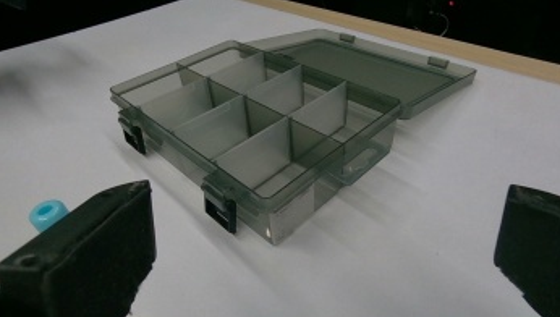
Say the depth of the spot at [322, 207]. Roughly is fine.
228 millimeters
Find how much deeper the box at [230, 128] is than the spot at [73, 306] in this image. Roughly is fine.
216 millimeters
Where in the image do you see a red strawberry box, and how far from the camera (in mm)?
I don't see the red strawberry box anywhere in the frame.
